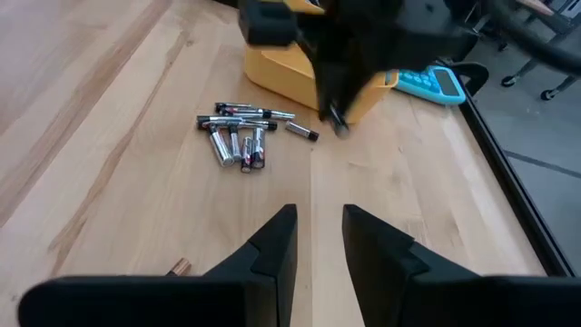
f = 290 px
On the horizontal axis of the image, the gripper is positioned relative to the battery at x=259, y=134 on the right.
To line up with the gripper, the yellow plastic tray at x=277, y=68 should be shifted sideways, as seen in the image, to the right.
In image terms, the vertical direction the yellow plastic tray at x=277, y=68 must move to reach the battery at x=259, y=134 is down.
